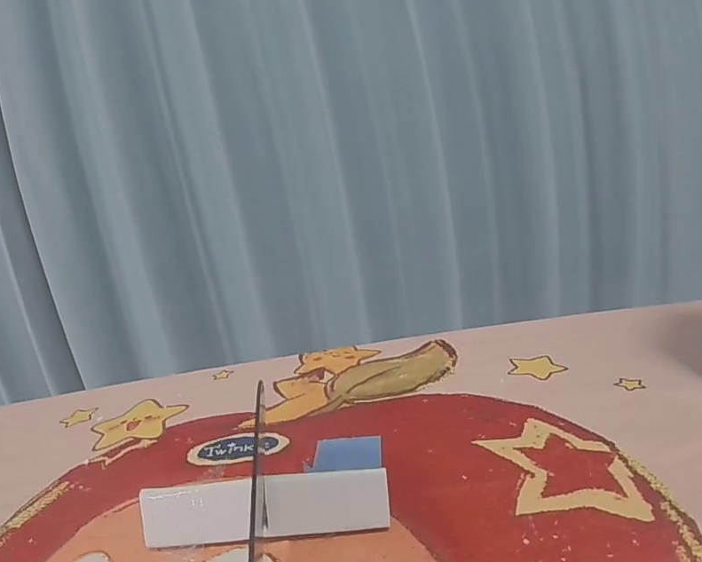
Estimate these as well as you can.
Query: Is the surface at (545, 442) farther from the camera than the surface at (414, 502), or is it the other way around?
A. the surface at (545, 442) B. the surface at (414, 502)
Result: A. the surface at (545, 442)
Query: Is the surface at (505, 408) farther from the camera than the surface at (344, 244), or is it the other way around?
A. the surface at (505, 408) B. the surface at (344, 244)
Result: B. the surface at (344, 244)
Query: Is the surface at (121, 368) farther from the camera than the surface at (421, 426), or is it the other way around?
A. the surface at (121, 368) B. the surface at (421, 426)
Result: A. the surface at (121, 368)
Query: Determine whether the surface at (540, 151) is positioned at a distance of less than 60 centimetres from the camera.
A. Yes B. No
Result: B. No
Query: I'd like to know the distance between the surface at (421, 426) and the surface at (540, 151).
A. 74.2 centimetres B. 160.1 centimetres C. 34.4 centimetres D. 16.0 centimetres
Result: A. 74.2 centimetres
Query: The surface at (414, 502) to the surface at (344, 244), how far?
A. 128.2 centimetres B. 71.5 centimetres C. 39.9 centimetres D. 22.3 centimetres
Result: B. 71.5 centimetres
